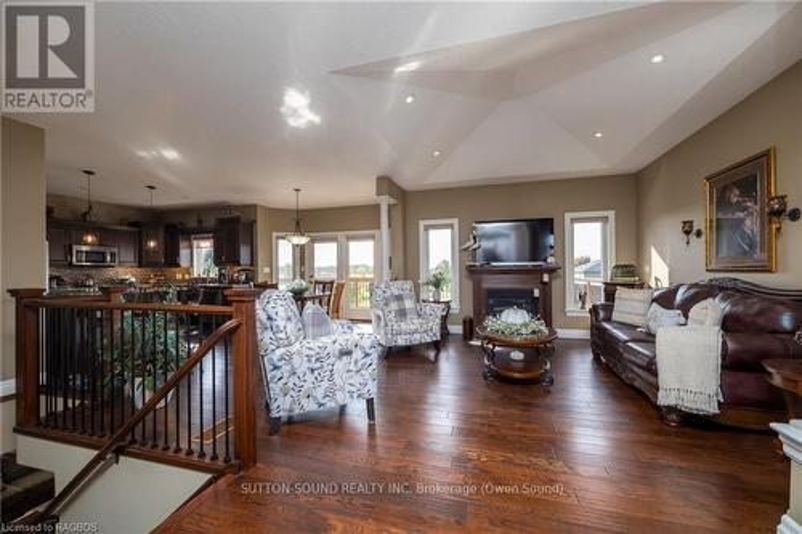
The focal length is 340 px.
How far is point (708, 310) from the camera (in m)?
2.909
